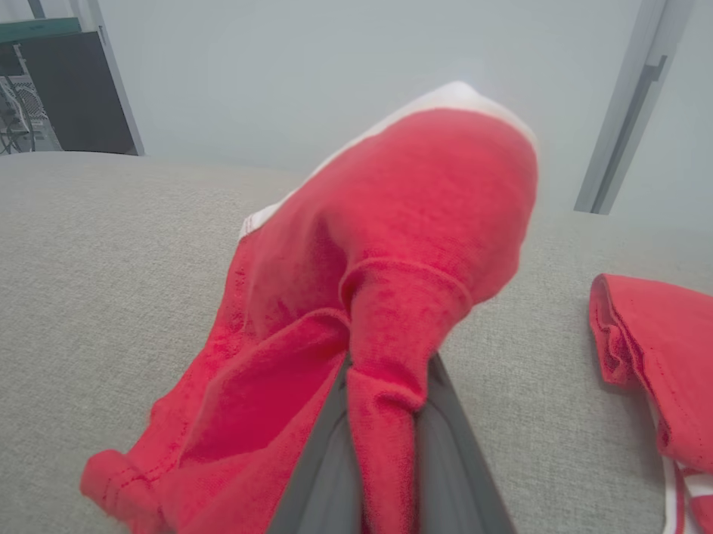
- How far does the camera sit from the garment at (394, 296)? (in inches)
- About 2.9 in from the camera.
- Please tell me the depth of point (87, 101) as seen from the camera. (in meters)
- About 1.603 m.
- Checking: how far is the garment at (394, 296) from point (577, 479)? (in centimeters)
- Straight line: 15.0 cm.
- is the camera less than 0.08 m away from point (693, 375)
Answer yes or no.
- No.
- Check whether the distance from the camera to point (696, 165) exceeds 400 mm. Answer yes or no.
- Yes.
